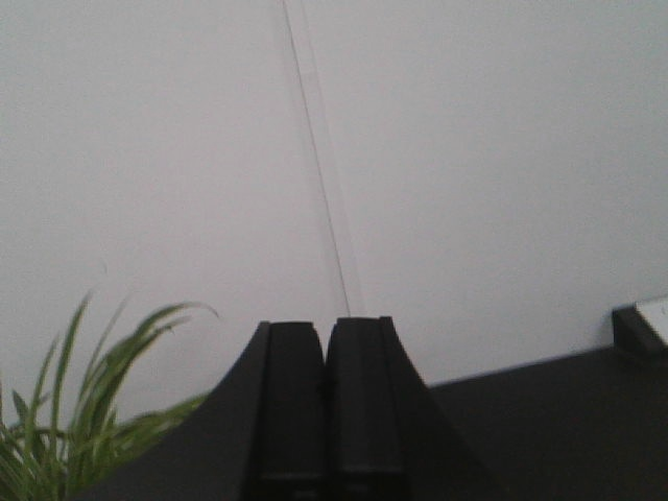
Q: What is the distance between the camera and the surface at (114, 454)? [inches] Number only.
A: 18.2
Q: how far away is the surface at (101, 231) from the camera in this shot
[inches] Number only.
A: 30.8
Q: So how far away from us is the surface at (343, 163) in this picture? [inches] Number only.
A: 31.8
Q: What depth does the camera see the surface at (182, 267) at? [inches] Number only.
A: 31.7
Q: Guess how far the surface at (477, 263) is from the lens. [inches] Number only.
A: 33.8
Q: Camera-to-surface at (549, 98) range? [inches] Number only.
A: 32.6
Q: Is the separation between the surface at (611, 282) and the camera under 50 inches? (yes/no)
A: Yes
